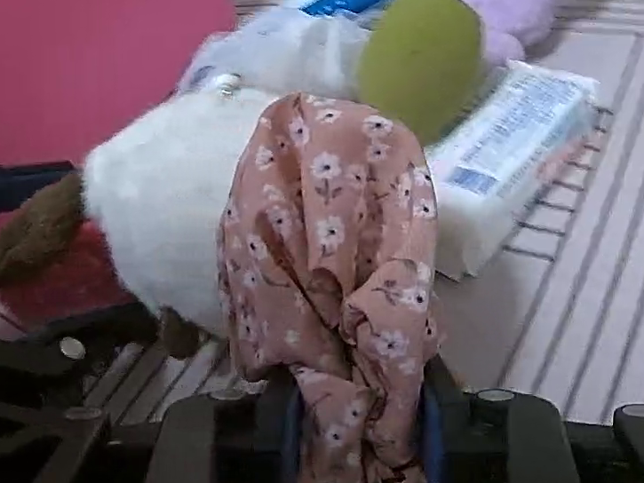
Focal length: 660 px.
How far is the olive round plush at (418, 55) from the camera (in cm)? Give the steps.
Real size: about 3.8 cm
Endpoints: (377, 26), (473, 94)
Size in the image = sqrt((473 - 377)^2 + (94 - 26)^2) = 118 px
Depth = focal length * real size / size in the image = 660 * 3.8 / 118 = 21.3 cm
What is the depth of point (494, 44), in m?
0.239
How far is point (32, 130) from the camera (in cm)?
27.1
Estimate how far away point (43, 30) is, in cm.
26.6
